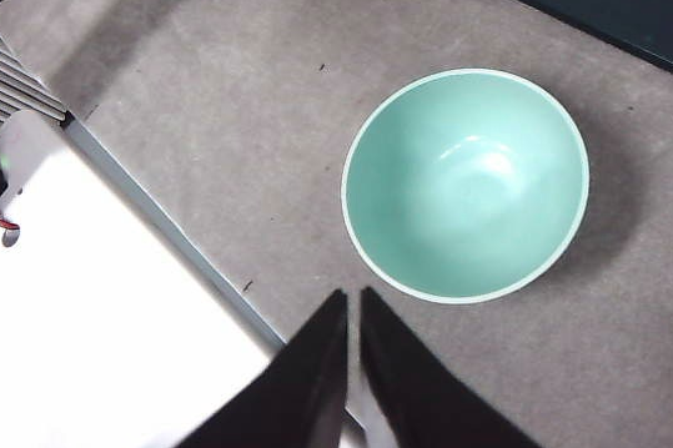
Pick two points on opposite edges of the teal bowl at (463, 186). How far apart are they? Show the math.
True size ≈ 12.2 cm
Edges: (342, 185), (587, 185)
Apparent size = 587 - 342 = 245 px
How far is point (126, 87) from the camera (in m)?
0.47
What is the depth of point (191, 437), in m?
0.07
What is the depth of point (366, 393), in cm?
11.2
